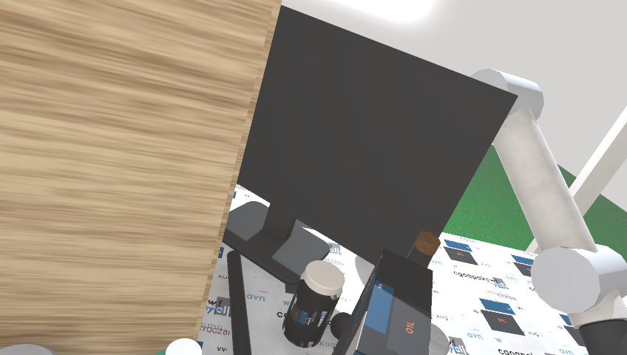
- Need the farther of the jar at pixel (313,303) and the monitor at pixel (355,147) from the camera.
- the monitor
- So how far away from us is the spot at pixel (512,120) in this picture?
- about 62.2 centimetres
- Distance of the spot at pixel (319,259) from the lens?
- about 76.3 centimetres
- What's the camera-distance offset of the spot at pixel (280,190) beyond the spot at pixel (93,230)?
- about 35.0 centimetres
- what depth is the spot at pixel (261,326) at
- about 58.9 centimetres
